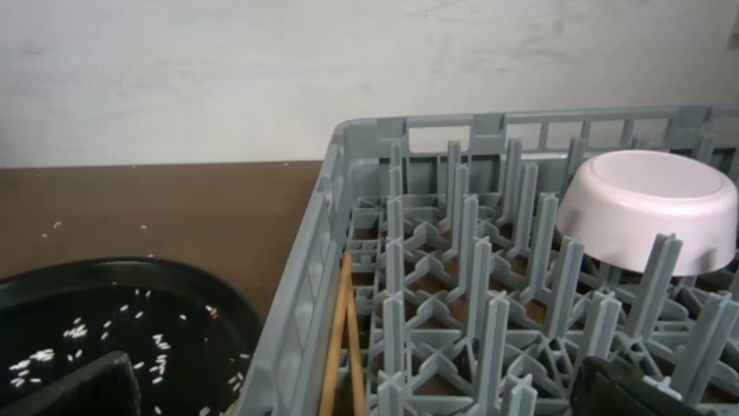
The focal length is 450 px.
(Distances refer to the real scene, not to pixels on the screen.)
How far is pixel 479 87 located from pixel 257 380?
1.602ft

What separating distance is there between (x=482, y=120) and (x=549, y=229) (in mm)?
168

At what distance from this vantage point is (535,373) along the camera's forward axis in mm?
281

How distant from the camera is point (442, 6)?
53.9 centimetres

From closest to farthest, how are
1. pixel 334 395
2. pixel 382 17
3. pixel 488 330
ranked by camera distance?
1. pixel 488 330
2. pixel 334 395
3. pixel 382 17

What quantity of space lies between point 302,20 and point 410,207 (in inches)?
10.86

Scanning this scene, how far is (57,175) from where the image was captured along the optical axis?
2.137 feet

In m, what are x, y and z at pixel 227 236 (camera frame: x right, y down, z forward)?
(-0.153, 0.031, 0.479)

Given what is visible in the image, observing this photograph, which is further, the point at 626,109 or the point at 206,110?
the point at 206,110

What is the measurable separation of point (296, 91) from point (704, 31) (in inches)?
19.06

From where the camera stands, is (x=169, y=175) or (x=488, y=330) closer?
(x=488, y=330)

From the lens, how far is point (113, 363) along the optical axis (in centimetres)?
8.4

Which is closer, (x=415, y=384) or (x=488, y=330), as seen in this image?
(x=488, y=330)

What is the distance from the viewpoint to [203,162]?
2.164ft

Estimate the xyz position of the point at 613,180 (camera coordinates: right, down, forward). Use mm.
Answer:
(173, -19, 328)

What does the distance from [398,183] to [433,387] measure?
0.220 meters

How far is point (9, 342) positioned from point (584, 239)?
1.483 ft

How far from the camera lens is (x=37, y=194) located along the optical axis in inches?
23.48

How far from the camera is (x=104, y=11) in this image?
0.568 meters

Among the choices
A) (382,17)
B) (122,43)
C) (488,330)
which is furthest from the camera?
(122,43)

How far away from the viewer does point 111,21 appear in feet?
1.879

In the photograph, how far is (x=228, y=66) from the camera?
0.589 metres

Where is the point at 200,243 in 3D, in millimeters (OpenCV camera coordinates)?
(-179, 38, 470)
